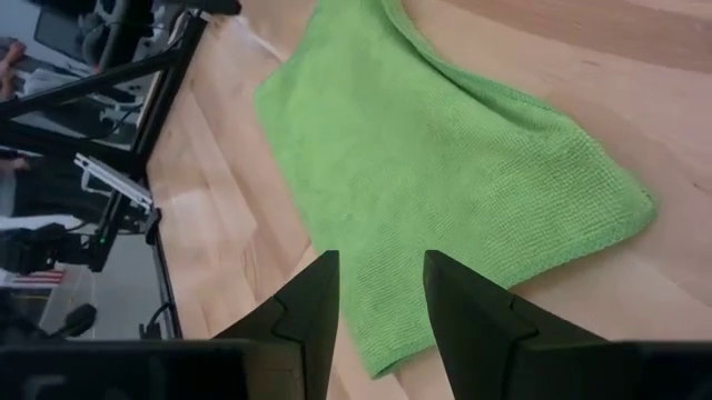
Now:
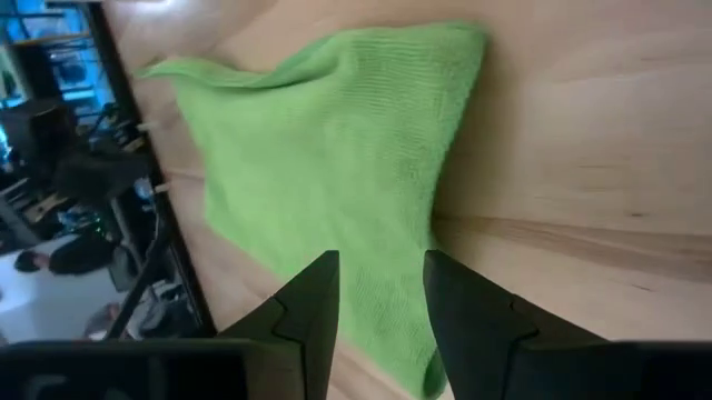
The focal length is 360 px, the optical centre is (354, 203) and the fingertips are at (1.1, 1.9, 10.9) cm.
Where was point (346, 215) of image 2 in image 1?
[417, 213]
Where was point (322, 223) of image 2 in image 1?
[383, 195]
